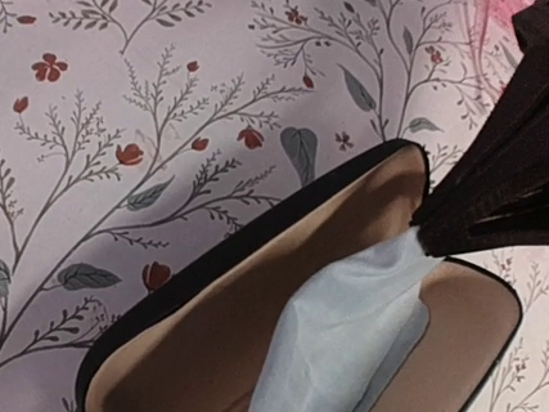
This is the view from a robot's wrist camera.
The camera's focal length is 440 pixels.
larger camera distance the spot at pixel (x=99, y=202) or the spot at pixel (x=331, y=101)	The spot at pixel (x=331, y=101)
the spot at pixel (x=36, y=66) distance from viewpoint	17.5 centimetres
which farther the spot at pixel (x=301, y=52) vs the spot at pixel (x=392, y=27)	The spot at pixel (x=392, y=27)
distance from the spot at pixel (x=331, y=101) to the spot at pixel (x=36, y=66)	14.8 centimetres
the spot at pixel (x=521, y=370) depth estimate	20.6 centimetres
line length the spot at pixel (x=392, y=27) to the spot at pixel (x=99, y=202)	22.3 centimetres
